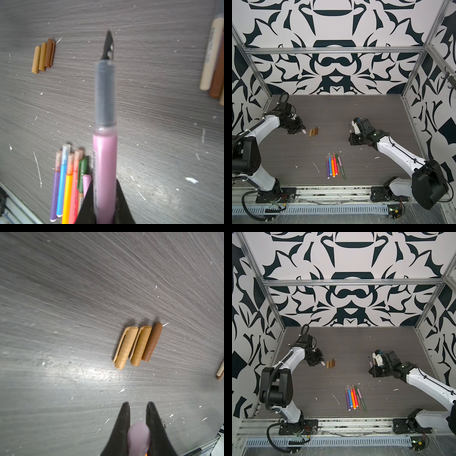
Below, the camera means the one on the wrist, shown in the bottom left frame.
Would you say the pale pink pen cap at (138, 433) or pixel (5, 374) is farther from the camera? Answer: pixel (5, 374)
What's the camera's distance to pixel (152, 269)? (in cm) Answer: 15 centimeters
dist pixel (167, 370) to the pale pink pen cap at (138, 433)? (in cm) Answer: 19 centimeters
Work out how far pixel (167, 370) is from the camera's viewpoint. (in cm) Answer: 23 centimeters
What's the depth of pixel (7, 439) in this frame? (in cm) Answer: 17 centimeters
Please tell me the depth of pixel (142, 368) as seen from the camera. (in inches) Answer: 8 inches
